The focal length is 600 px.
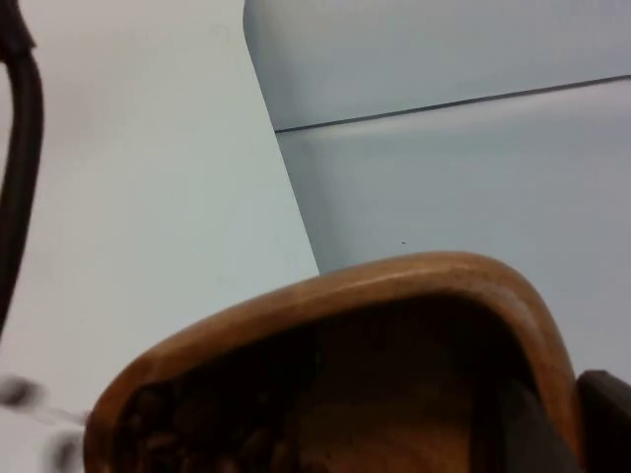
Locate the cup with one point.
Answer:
(394,295)

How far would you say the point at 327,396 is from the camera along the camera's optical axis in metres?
0.145

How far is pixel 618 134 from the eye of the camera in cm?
38.5

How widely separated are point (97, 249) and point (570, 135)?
0.316 metres

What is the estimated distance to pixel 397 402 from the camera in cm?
14.5

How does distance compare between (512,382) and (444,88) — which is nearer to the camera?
(512,382)

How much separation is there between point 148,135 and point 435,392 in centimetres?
32.4

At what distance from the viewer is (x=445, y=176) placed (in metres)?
0.464

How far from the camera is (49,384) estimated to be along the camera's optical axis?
36.1 centimetres

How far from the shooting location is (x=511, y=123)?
41.8 cm

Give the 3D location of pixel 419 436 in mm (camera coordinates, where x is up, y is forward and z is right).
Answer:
(-44, 145, 25)

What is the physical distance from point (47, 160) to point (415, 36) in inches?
10.13

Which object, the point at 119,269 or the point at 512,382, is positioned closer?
the point at 512,382

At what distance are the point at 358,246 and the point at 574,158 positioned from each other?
0.670 ft

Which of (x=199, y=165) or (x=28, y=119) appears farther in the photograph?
(x=199, y=165)

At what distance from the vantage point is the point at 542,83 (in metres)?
0.397

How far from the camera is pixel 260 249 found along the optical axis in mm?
496

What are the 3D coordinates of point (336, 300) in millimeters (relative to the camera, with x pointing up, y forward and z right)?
(-10, 124, 5)
